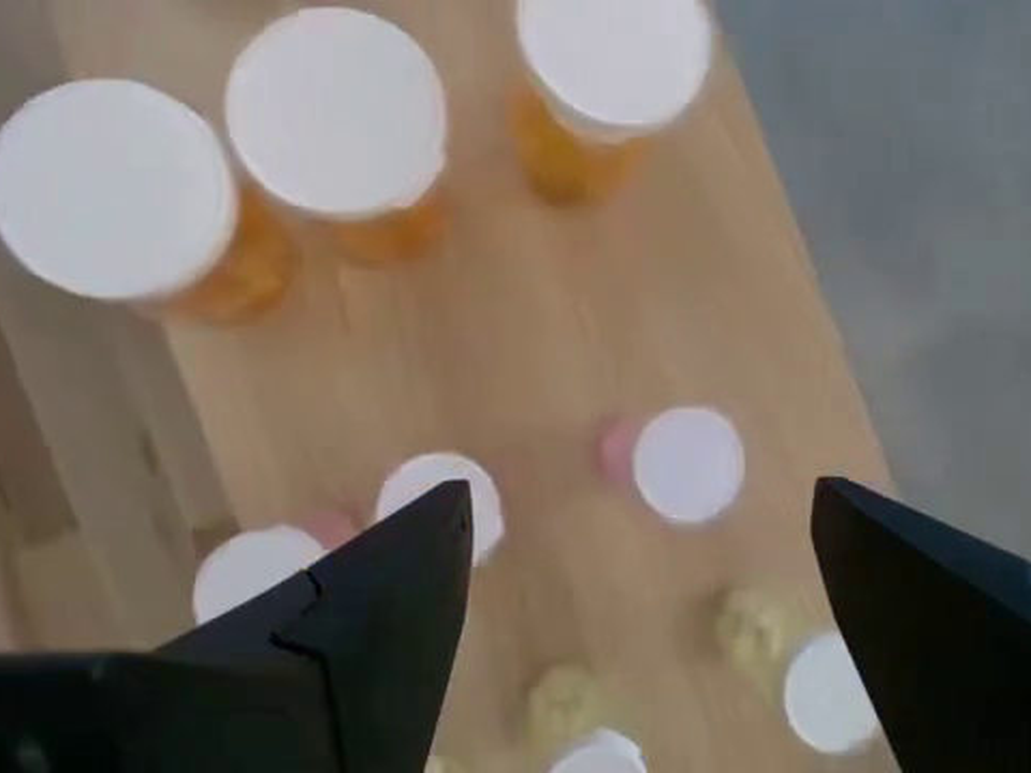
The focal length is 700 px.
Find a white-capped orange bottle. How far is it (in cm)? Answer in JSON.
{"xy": [619, 54], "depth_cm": 15.7}
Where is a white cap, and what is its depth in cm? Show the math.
Pixel: (112, 196)
Edges: (111, 80), (111, 299)
Span in the image = 299 - 80 = 219 px
Physical span: about 4.6 cm
Distance = focal length * physical span / span in the image = 700 * 4.6 / 219 = 14.7 cm
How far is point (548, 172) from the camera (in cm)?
20.6
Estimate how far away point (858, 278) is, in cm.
130.9
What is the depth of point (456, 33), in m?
0.216
